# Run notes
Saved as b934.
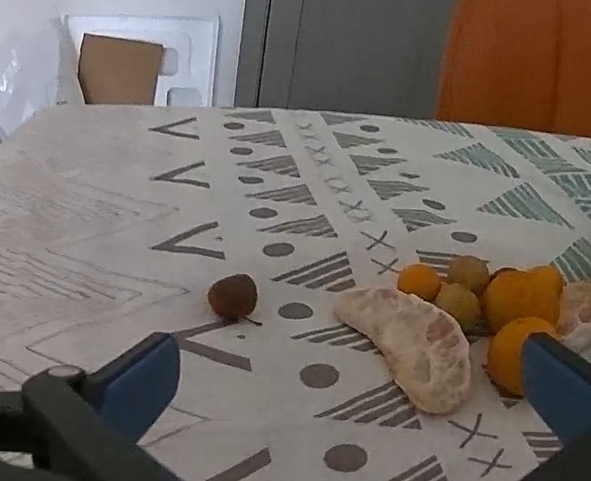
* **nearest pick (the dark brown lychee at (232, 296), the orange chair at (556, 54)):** the dark brown lychee
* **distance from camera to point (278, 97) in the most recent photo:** 175.0 cm
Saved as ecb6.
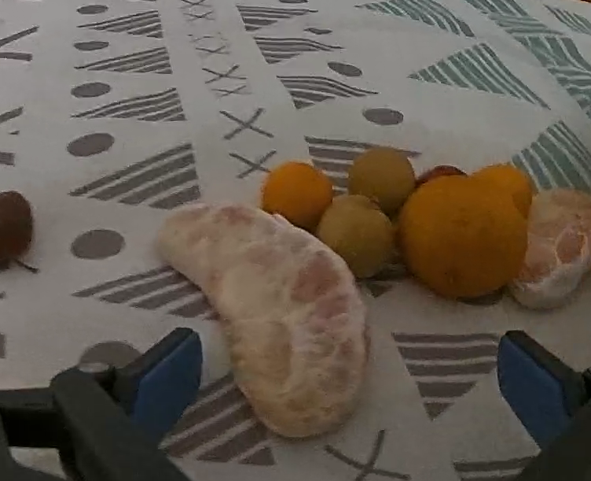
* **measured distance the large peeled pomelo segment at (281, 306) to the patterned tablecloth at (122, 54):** 17.5 cm
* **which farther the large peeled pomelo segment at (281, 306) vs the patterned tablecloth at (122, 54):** the patterned tablecloth
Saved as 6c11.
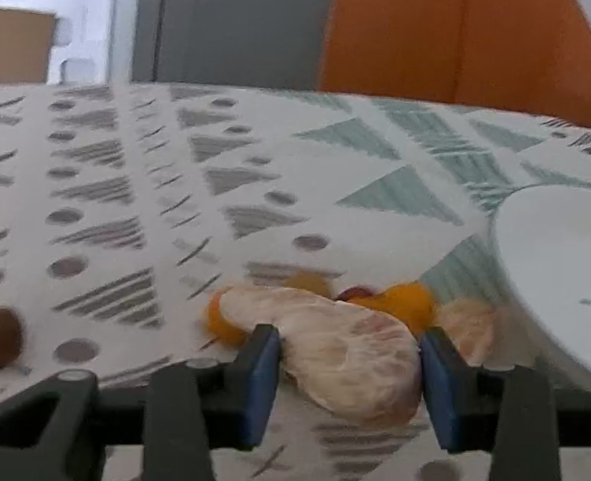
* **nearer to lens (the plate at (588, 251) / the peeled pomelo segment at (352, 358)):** the peeled pomelo segment
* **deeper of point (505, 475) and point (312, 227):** point (312, 227)
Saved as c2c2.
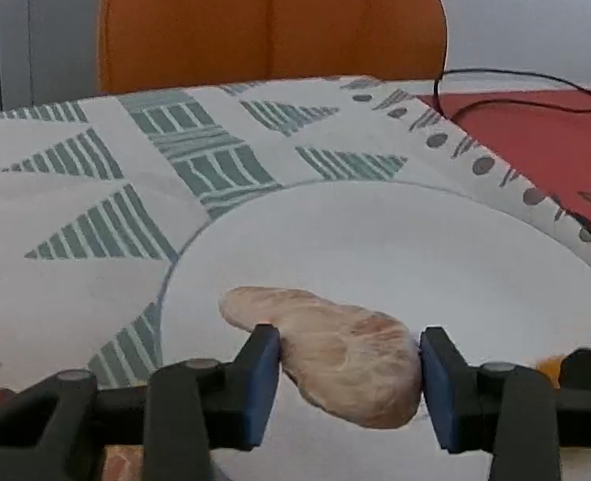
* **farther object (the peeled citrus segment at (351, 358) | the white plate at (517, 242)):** the white plate
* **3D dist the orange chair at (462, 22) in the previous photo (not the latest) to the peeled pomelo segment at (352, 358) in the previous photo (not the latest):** 75.5 cm
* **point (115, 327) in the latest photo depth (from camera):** 24.1 cm
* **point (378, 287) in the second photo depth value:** 19.4 cm
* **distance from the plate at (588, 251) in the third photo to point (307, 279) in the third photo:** 19.2 cm
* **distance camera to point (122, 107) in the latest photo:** 41.2 cm
